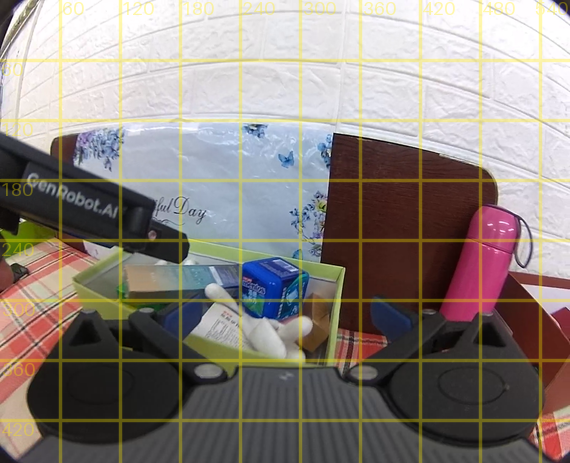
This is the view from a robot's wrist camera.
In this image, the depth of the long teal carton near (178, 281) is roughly 26 cm.
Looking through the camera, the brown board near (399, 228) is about 28 cm away.
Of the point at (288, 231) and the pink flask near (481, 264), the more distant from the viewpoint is the point at (288, 231).
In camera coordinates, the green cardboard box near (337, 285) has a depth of 28 cm.
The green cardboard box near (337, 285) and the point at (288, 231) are 9 cm apart.
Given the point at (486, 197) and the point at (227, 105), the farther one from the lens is the point at (227, 105).
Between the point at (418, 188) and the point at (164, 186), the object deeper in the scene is the point at (164, 186).
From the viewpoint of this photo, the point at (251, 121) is 31 cm away.
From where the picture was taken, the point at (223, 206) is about 33 cm away.
